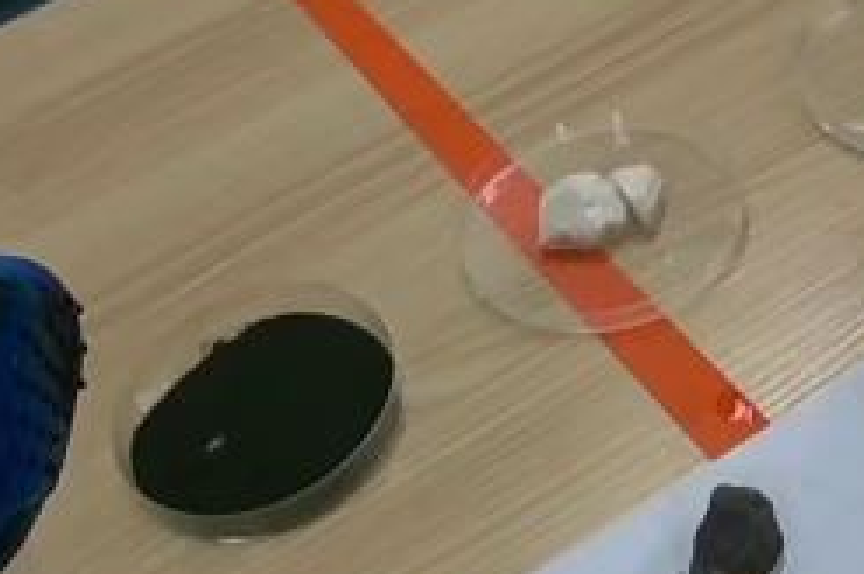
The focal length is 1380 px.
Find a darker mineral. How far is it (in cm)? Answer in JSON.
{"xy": [739, 544], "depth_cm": 33.1}
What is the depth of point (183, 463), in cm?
40.4
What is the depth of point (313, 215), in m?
0.470
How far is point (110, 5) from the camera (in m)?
0.593
